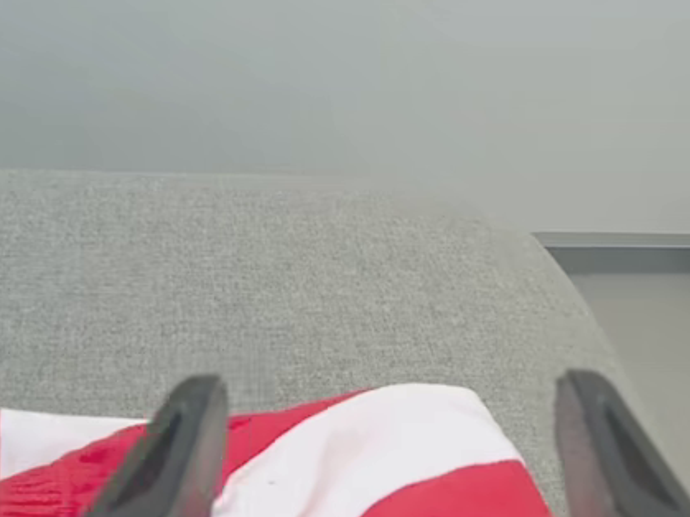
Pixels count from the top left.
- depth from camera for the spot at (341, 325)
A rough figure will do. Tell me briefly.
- About 30 centimetres.
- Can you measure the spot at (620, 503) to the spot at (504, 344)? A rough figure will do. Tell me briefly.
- ~23 centimetres
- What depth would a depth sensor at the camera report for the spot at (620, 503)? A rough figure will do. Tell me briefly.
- Close to 8 centimetres.
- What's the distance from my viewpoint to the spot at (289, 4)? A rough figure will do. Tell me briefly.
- 59 centimetres.
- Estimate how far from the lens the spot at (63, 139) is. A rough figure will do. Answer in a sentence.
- The camera is 64 centimetres from the spot at (63, 139).
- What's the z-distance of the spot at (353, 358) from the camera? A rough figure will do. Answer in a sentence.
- The camera is 29 centimetres from the spot at (353, 358).
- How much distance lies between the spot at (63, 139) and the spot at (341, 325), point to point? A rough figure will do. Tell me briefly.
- Roughly 42 centimetres in a straight line.
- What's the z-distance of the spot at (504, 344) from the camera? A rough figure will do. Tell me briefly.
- 31 centimetres.
